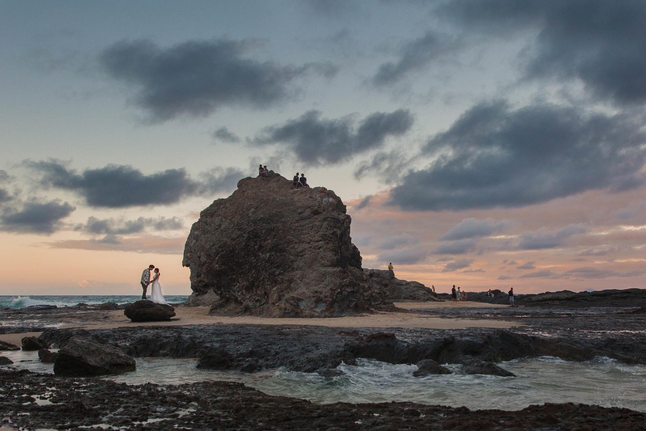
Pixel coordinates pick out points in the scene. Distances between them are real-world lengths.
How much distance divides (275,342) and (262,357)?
92 centimetres

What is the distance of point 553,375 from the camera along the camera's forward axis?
8070 millimetres

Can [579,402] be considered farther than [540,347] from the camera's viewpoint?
No

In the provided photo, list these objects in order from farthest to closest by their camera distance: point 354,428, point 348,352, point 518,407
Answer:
point 348,352 > point 518,407 > point 354,428

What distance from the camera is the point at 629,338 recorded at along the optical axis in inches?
456

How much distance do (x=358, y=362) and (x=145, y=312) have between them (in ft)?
31.5

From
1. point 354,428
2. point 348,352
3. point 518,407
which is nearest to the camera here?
point 354,428

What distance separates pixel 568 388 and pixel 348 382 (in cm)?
353

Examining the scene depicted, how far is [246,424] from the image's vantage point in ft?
16.0

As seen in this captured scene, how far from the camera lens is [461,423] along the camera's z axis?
4.77m

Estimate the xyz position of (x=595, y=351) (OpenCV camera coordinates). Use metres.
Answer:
(6.15, 3.07, 9.95)

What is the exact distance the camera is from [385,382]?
752cm

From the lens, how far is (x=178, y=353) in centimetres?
1002

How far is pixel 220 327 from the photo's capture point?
12781 mm

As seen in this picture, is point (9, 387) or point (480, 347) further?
point (480, 347)

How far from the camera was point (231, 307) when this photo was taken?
19141mm

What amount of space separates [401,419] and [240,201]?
54.3ft

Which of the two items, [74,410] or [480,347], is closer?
[74,410]

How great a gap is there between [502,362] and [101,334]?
992 cm

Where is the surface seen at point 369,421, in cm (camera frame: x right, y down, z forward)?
(52, 232, 497)

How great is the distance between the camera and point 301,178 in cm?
2309

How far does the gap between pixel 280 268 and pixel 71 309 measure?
20.3m

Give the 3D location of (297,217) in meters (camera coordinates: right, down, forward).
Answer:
(-1.11, 0.08, 19.52)
